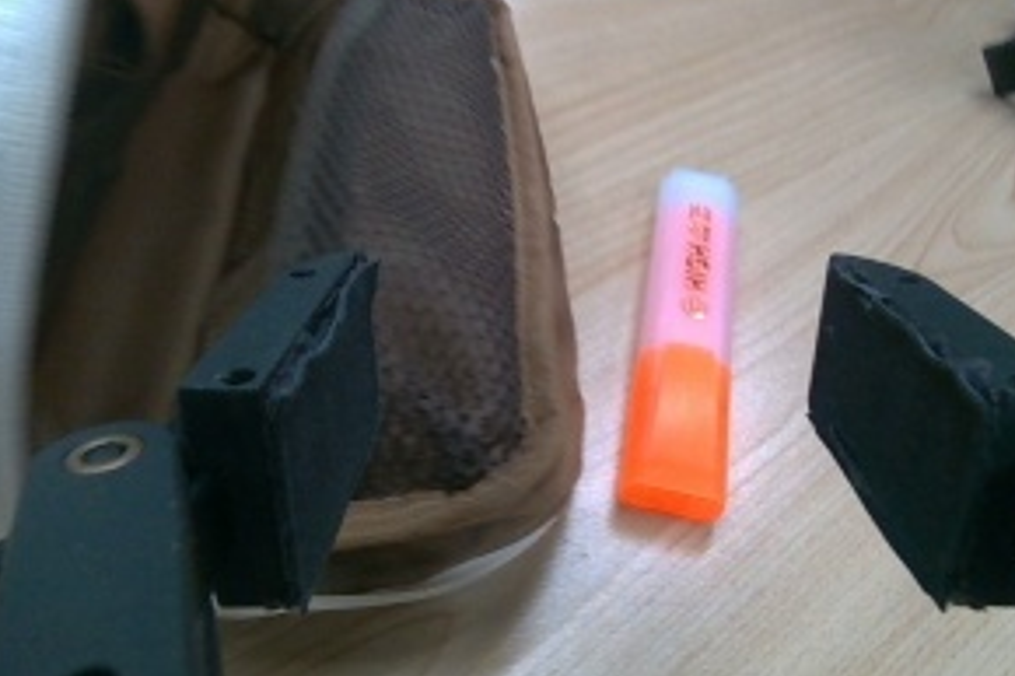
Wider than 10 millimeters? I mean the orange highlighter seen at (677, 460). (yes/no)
Yes
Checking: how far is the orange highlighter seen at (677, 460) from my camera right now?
Maybe 175 millimeters.
